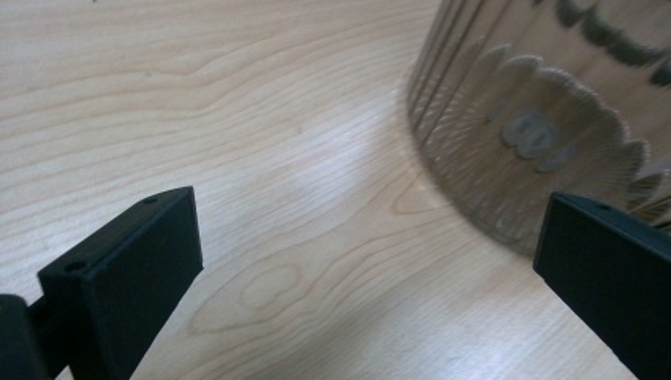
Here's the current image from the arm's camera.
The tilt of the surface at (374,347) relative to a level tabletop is 0°.
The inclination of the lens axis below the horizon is 58°.
